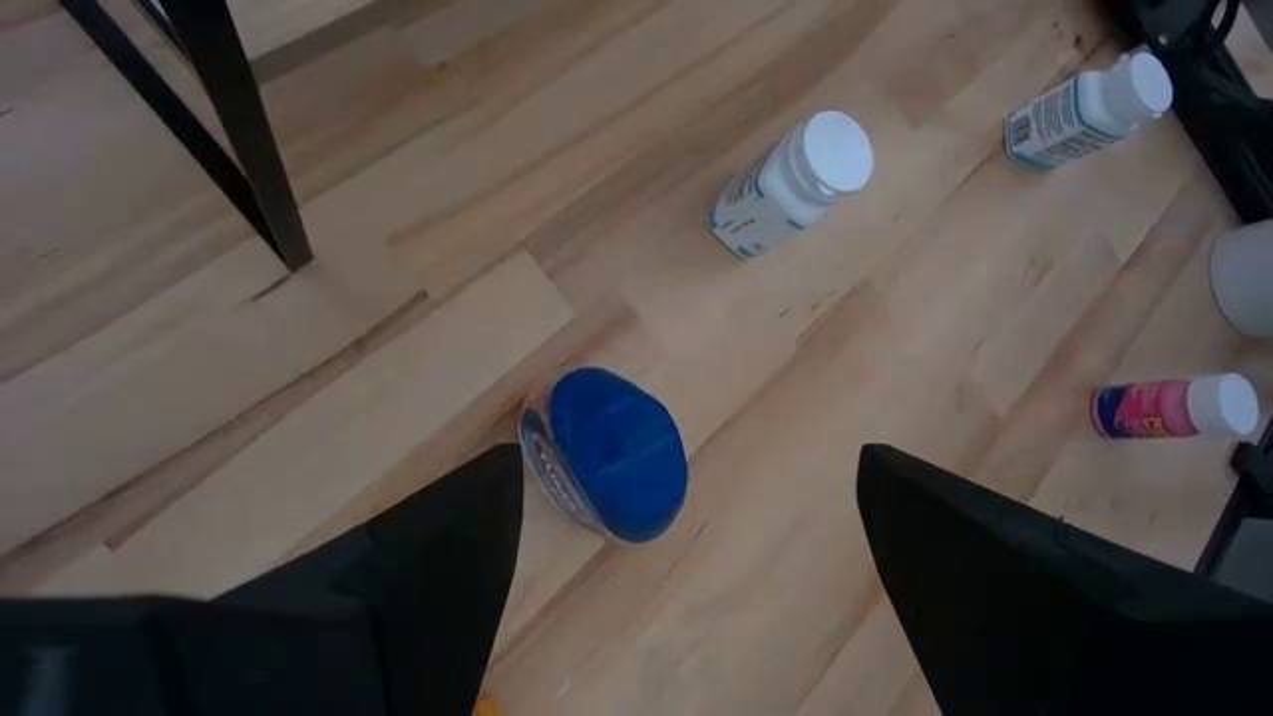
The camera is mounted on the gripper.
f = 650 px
1. Using top-left origin pixel coordinates, which of the white-capped white bottle at (816, 168) or the pink bottle at (1204, 406) has the minimum vertical coordinate?
the white-capped white bottle
2. If a marble started at the pink bottle at (1204, 406) and rolled straight toward the left edge of the photo, would it cross the photo's centre line?
yes
3. Suppose the pink bottle at (1204, 406) gets flicked horizontally so it crosses the whole picture before leaving. Does it go left or right?
left
